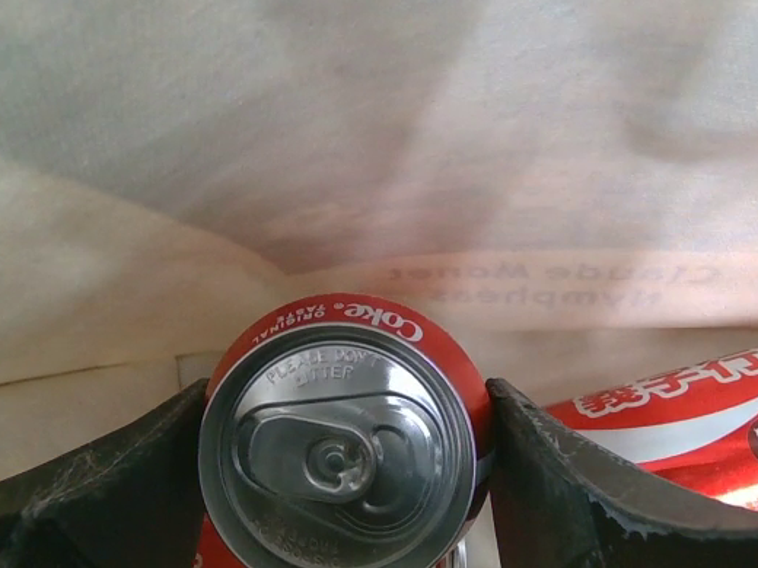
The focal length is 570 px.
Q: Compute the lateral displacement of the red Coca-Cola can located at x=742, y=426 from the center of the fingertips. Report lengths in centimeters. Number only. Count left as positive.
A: -11.1
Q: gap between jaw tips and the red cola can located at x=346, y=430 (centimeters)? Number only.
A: 3.8
